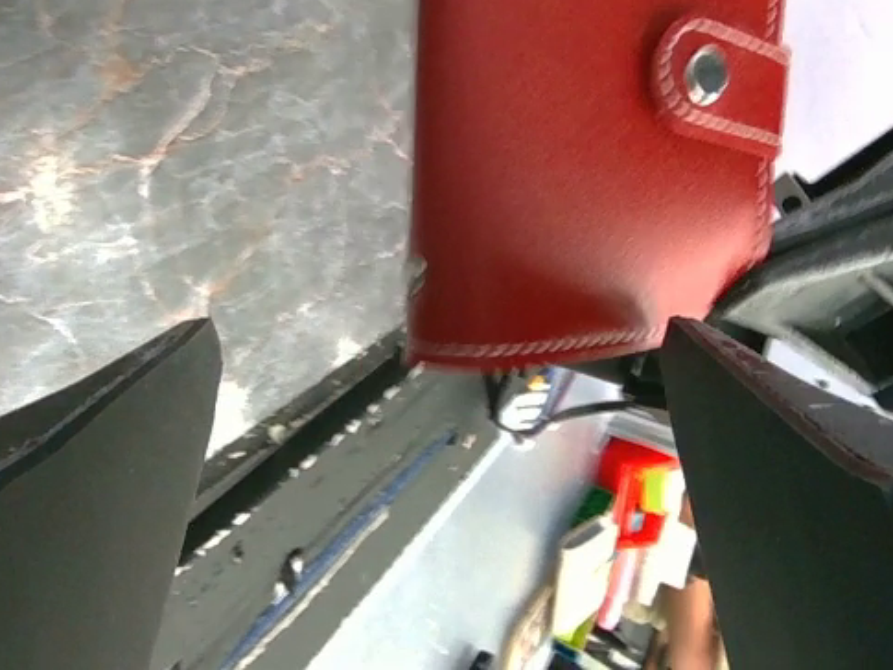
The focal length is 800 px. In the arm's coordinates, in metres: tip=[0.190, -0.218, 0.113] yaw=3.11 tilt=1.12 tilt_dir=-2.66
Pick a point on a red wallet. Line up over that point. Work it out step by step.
Red wallet: at (601, 57)
Spot straight below the gripper: (57, 219)
Error right in the image ≈ 0.024 m
Error up in the image ≈ 0.049 m
Image right, in the arm's axes = (cos(yaw), sin(yaw)) = (cos(3.11), sin(3.11)) = (-1.000, 0.032)
Image up, in the arm's axes = (-sin(yaw), cos(yaw)) = (-0.032, -1.000)
Move = error right × image right + error up × image up = 0.024 × (-1.000, 0.032) + 0.049 × (-0.032, -1.000) = (-0.026, -0.048) m
New position = tip + move = (0.190, -0.218) + (-0.026, -0.048) = (0.164, -0.266) m
Distance to move = √((-0.026)² + (-0.048)²) = 0.055 m
Lined up already (within 0.02 m)? 0.055 ≥ 0.02, so no
